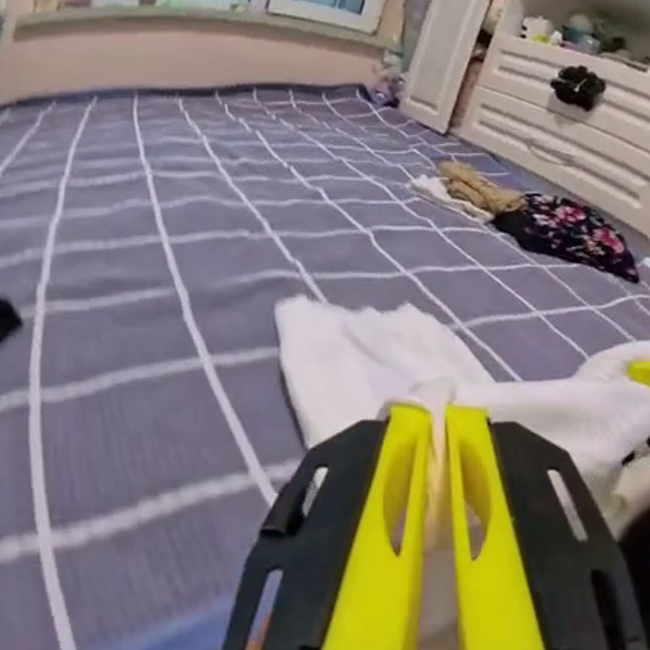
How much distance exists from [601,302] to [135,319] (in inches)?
33.09

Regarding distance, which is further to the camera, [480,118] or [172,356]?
[480,118]

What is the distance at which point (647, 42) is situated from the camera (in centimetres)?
151.0

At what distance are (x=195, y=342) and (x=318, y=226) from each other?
40.9cm

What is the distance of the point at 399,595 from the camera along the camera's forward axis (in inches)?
2.49

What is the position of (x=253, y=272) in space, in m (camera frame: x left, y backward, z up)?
(0.100, -0.609, 0.074)

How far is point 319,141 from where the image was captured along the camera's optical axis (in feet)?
4.50

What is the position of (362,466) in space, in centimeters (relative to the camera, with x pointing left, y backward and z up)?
(-0.8, -9.4, -3.2)

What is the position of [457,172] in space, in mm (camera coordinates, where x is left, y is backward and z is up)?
(-333, -1089, 417)

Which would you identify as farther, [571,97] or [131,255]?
[571,97]

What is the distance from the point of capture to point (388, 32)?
1948mm

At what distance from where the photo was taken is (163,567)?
261 mm

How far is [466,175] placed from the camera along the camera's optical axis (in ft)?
3.56

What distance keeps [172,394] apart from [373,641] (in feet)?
1.23

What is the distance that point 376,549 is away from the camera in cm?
7.3

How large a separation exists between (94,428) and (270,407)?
163 mm

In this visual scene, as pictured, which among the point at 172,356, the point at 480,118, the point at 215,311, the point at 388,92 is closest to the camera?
the point at 172,356

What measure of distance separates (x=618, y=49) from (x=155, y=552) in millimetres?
2385

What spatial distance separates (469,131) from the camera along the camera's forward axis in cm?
161.8

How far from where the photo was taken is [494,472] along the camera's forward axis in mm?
86

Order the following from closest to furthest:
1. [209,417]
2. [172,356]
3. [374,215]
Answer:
[209,417], [172,356], [374,215]

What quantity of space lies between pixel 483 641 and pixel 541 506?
0.03m
